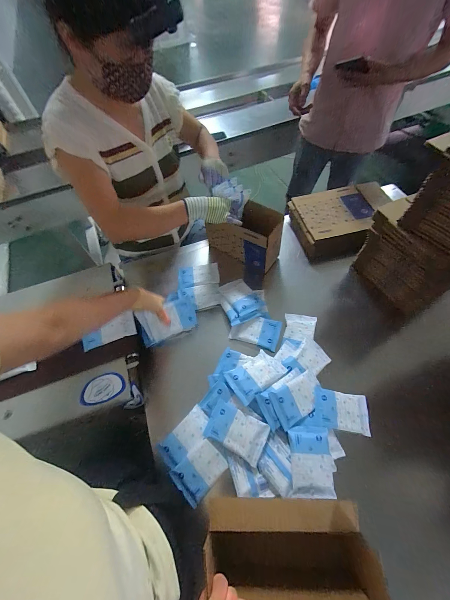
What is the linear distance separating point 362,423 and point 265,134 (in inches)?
47.13

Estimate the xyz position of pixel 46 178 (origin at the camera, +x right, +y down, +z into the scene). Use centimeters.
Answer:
(-79.8, -54.4, 108.6)

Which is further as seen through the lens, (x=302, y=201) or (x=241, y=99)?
(x=241, y=99)

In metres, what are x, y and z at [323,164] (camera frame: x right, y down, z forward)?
(0.568, -0.777, 1.396)

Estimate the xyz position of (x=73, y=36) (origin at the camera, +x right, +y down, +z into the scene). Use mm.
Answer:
(-285, -494, 456)

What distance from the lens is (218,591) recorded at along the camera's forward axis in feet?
1.103

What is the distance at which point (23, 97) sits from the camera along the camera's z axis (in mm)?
1496

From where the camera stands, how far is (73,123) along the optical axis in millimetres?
566

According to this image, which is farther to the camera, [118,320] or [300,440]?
[118,320]

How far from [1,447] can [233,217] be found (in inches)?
25.59

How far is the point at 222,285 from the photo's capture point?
0.762 m

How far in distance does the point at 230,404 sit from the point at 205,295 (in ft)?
1.075

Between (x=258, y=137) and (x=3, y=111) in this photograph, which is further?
(x=3, y=111)

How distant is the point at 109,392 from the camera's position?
0.559 m

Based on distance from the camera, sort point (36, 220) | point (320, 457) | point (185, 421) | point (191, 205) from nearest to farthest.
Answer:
1. point (320, 457)
2. point (185, 421)
3. point (191, 205)
4. point (36, 220)

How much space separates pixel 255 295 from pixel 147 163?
0.491 m

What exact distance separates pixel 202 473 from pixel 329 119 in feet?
4.481

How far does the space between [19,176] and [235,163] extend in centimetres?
97.3

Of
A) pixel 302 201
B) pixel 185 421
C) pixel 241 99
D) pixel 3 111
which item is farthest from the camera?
pixel 3 111

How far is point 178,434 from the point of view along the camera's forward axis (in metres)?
0.563

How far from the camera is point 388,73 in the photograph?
2.489ft

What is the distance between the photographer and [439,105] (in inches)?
55.81

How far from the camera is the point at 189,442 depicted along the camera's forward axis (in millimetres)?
551
